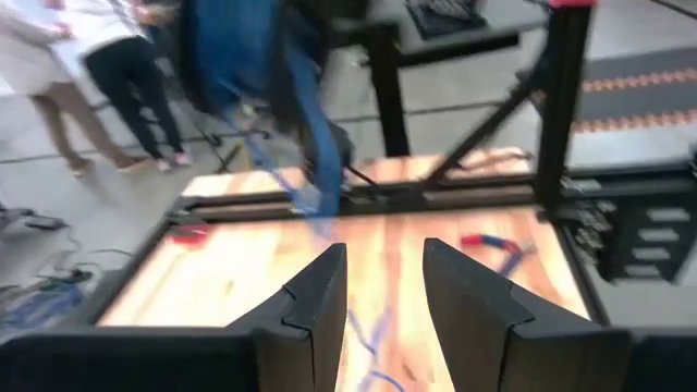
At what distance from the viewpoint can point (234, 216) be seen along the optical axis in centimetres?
70.9

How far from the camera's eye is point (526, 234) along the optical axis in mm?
541

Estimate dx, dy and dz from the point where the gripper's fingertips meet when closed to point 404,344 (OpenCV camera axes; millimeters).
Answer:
(57, 165, 335)

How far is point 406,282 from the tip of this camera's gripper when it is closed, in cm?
42.8

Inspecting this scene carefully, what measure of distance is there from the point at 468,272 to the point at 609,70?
3.140 metres

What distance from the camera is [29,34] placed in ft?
6.971

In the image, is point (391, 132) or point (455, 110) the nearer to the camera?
point (391, 132)

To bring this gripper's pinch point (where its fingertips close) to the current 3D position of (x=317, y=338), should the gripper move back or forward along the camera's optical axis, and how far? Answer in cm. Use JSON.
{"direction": "back", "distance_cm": 4.5}

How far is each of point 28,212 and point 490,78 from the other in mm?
3458

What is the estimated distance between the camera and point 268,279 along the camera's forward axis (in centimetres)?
57.6

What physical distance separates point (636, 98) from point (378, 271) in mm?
2427

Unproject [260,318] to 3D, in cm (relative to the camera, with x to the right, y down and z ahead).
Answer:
(-1.6, 2.1, 6.2)

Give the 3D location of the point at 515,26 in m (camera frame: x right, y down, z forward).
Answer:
(0.382, -0.401, 0.811)

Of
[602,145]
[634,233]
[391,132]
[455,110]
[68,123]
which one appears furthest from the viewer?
[68,123]

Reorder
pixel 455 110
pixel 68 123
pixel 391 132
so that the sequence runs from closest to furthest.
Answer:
1. pixel 391 132
2. pixel 455 110
3. pixel 68 123

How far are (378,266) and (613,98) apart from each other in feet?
7.829

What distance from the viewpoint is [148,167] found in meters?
2.764

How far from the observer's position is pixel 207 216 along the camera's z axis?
0.724 m

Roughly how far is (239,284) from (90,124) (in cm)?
287.2

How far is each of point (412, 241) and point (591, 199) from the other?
29.2 centimetres

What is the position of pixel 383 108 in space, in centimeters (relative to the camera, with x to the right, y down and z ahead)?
(9.2, -25.5, 99.0)

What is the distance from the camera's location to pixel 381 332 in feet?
1.523

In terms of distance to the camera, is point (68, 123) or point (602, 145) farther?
point (68, 123)

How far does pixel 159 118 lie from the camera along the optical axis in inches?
96.59

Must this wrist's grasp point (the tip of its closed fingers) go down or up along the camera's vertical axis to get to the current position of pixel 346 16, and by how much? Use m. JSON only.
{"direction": "up", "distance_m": 0.116}

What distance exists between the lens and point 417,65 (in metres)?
0.892

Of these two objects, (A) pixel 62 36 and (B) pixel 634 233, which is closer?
(B) pixel 634 233
